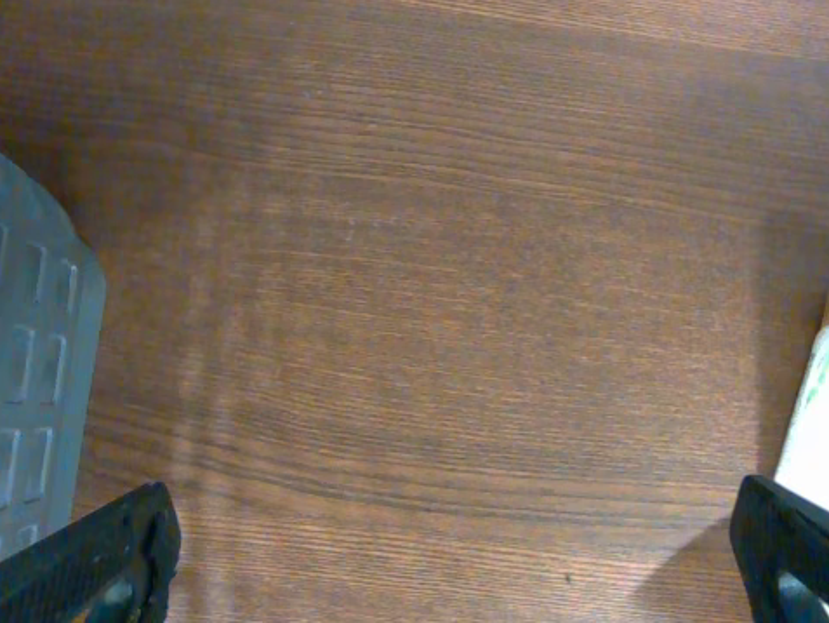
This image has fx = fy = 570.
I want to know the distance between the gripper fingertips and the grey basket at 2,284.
7.8 inches
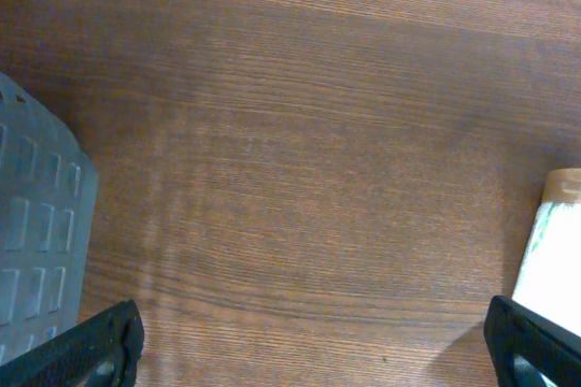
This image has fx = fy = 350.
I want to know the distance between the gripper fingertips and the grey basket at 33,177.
7.8 inches
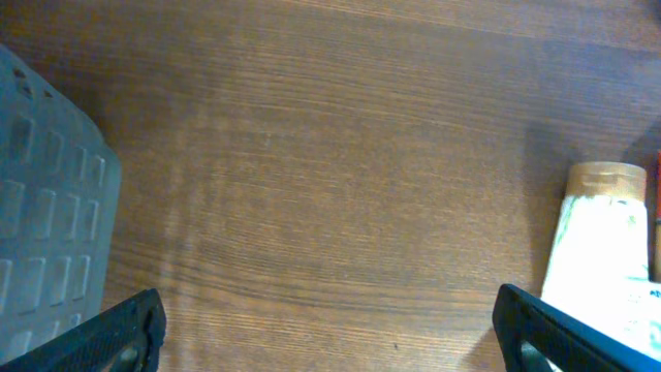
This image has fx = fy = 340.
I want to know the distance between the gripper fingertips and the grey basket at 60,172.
7.8 inches
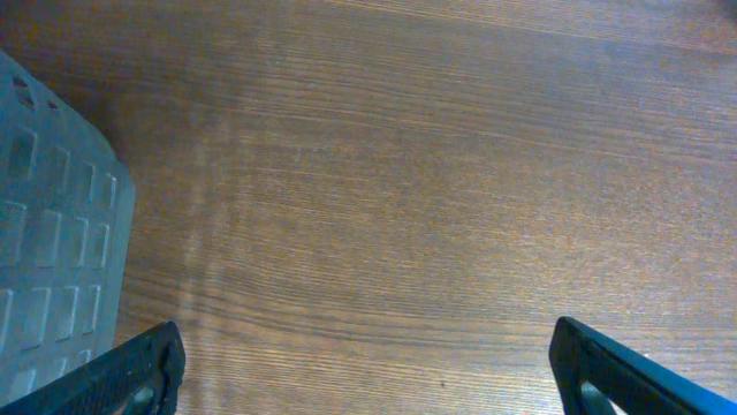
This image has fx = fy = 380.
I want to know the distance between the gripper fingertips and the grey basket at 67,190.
7.8 inches
